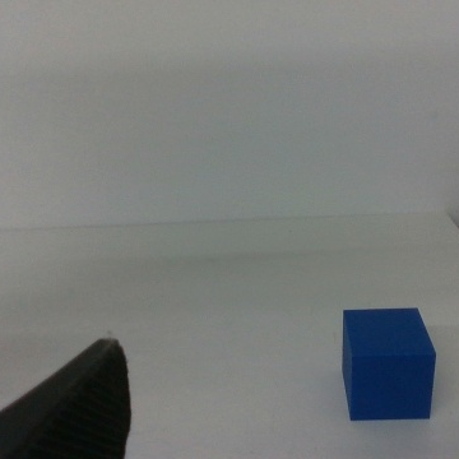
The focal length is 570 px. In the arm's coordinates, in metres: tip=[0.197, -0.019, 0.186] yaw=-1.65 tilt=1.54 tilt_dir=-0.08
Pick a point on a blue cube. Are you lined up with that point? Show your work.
Blue cube: pixel (388, 364)
Going straight down, the gripper lands: below the picture
Offset right in the picture: about 0.057 m
Offset up in the picture: about 0.190 m
Picture right, in the arm's axes = (cos(yaw), sin(yaw)) = (cos(-1.65), sin(-1.65)) = (-0.079, -0.997)
Picture up, in the arm's axes = (-sin(yaw), cos(yaw)) = (0.997, -0.079)
Move = offset right * picture right + offset up * picture up = 0.057 * (-0.079, -0.997) + 0.190 * (0.997, -0.079) = (0.185, -0.072) m
Goal = tip + move = (0.197, -0.019) + (0.185, -0.072) = (0.382, -0.091) m
Distance to move = sqrt(0.185^2 + (-0.072)^2) = 0.199 m
Lined up (within 0.02 m)? 0.199 >= 0.02, so no
